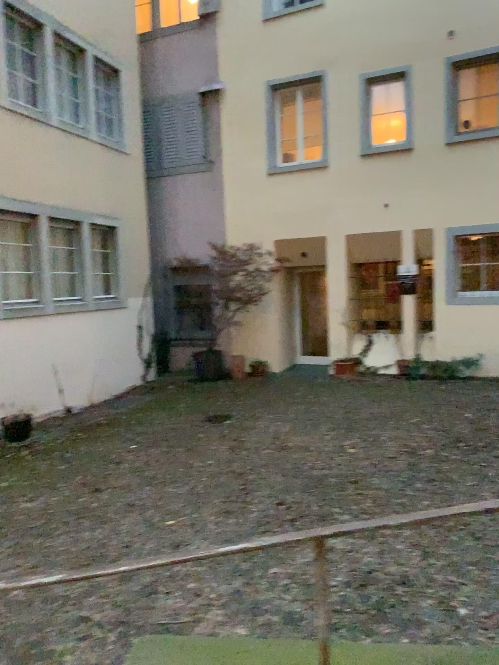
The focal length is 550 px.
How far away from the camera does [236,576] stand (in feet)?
10.9

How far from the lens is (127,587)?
329cm

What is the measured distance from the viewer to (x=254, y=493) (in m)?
4.64

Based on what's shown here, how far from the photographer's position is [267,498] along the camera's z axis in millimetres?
4523

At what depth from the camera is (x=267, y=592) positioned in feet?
10.1

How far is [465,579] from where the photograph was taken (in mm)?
3080

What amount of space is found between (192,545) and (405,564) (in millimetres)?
1402

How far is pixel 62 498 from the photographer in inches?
183

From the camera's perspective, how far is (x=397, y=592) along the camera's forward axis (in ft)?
9.69

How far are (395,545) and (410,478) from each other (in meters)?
1.31

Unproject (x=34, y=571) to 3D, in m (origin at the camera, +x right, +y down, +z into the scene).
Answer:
(-1.35, 1.56, 3.48)

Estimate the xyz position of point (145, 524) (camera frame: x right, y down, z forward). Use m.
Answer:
(-0.77, 1.50, 4.13)

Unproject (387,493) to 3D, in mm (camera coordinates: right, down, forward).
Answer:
(1116, 1355, 4430)

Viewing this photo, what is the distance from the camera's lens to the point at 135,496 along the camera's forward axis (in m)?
4.68
